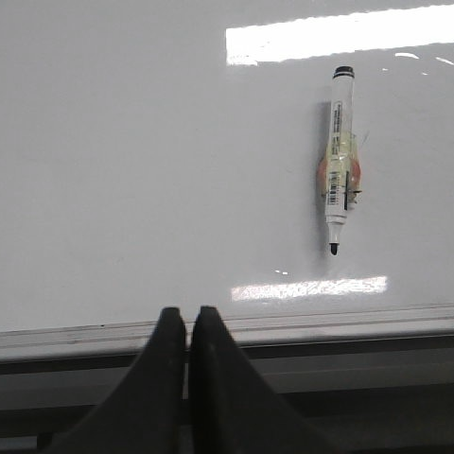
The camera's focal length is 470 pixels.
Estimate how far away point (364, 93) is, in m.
0.367
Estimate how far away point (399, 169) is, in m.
0.349
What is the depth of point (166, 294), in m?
0.328
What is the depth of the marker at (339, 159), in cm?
35.0
